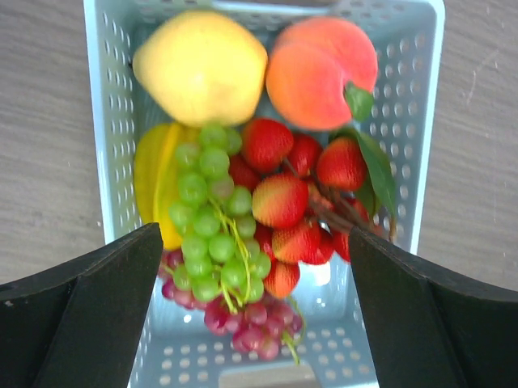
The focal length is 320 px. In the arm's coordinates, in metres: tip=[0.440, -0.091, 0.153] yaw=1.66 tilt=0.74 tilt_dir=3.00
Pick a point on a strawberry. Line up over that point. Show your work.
Strawberry: pixel (279, 198)
Spot straight below the gripper: (236, 205)
Error right in the picture ≈ 0.029 m
Error up in the picture ≈ 0.005 m
Picture right, in the arm's axes = (cos(yaw), sin(yaw)) = (cos(1.66), sin(1.66)) = (-0.089, 0.996)
Picture up, in the arm's axes = (-sin(yaw), cos(yaw)) = (-0.996, -0.089)
Move = error right × picture right + error up × picture up = 0.029 × (-0.089, 0.996) + 0.005 × (-0.996, -0.089) = (-0.008, 0.028) m
Goal = tip + move = (0.440, -0.091) + (-0.008, 0.028) = (0.432, -0.063) m
Distance to move = √((-0.008)² + 0.028²) = 0.029 m
Lined up to begin with (within 0.02 m)? 0.029 ≥ 0.02, so no
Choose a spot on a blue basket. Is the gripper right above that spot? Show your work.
Blue basket: pixel (179, 355)
Spot straight below the gripper: (236, 205)
Error right in the picture ≈ -0.044 m
Error up in the picture ≈ -0.147 m
Picture right, in the arm's axes = (cos(yaw), sin(yaw)) = (cos(1.66), sin(1.66)) = (-0.089, 0.996)
Picture up, in the arm's axes = (-sin(yaw), cos(yaw)) = (-0.996, -0.089)
Move = error right × picture right + error up × picture up = -0.044 × (-0.089, 0.996) + (-0.147) × (-0.996, -0.089) = (0.150, -0.031) m
Goal = tip + move = (0.440, -0.091) + (0.150, -0.031) = (0.590, -0.122) m
Distance to move = √(0.150² + (-0.031)²) = 0.153 m
Lined up (within 0.02 m)? 0.153 ≥ 0.02, so no
